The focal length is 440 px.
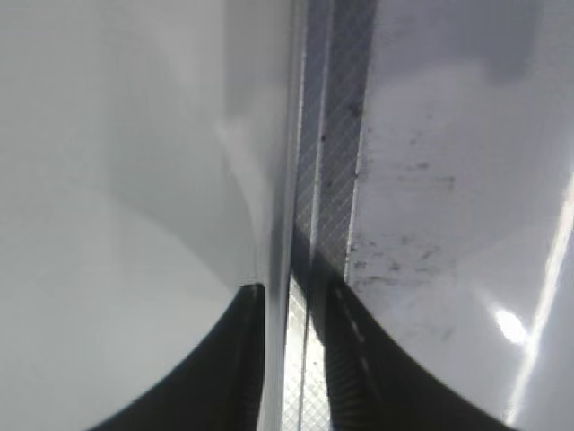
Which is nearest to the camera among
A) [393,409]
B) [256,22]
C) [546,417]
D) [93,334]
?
[393,409]

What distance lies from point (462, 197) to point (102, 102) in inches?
3.41

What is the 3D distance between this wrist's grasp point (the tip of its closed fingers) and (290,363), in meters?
0.009

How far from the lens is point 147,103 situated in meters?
0.099

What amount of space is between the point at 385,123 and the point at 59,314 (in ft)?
0.311

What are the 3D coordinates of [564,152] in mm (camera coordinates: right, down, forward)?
(69, -12, 110)

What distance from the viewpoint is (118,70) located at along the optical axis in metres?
0.096

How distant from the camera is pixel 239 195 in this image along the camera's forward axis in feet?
0.354

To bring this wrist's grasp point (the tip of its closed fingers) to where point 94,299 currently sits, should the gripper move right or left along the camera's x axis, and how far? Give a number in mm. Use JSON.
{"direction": "left", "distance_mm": 52}

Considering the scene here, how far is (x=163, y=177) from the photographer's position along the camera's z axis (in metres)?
0.106

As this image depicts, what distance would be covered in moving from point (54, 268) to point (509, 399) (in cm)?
13.8

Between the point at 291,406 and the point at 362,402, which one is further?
the point at 291,406

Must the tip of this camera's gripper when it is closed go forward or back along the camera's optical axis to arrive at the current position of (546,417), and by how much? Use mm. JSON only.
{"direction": "forward", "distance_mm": 26}

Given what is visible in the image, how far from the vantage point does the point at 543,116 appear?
4.16 inches

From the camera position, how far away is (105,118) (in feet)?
0.327

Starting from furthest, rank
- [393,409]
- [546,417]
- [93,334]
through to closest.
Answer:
[546,417] > [93,334] > [393,409]

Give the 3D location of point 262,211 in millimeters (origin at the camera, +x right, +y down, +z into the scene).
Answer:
(-6, 3, 108)

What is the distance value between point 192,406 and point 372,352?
35 mm

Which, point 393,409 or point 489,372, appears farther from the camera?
point 489,372

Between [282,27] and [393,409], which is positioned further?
[282,27]

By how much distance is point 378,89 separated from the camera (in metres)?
0.096

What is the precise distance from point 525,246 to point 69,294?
0.118 meters

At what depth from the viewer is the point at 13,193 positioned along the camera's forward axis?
0.103 metres

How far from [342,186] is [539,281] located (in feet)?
0.213

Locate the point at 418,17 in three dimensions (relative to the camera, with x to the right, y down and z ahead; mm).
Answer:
(27, -38, 91)

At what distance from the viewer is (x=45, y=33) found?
0.092 metres

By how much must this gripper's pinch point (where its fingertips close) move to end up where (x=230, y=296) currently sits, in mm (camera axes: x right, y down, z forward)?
(-18, -9, -1)
